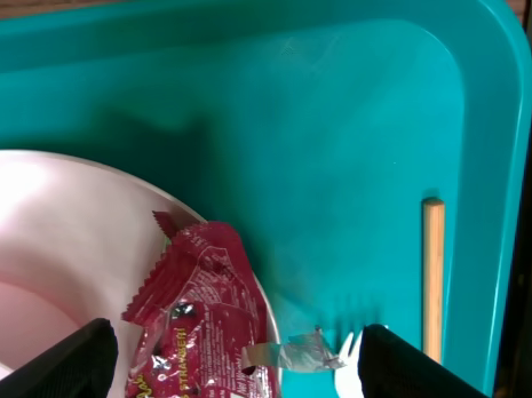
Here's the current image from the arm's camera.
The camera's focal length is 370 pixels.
How much more must the gripper move forward for its fingers to be level with the shiny red wrapper seen at column 196, row 308? Answer in a sentence. The forward offset of the shiny red wrapper seen at column 196, row 308 from the gripper's fingertips along the approach axis is 0.018 m.
How much more must the gripper move forward for its fingers to be level with the fork seen at column 348, row 384? Answer in a sentence. The forward offset of the fork seen at column 348, row 384 from the gripper's fingertips along the approach axis is 0.051 m.
You're looking through the wrist camera. How would you move to aim straight at the fork seen at column 348, row 384? Answer in a sentence. The sideways and vertical offset from the gripper's axis to the fork seen at column 348, row 384 is 0.053 m to the right and 0.083 m down.
The shiny red wrapper seen at column 196, row 308, relative to the gripper: left side or right side? Answer in a sentence. From the hand's current position, the shiny red wrapper seen at column 196, row 308 is to the left.
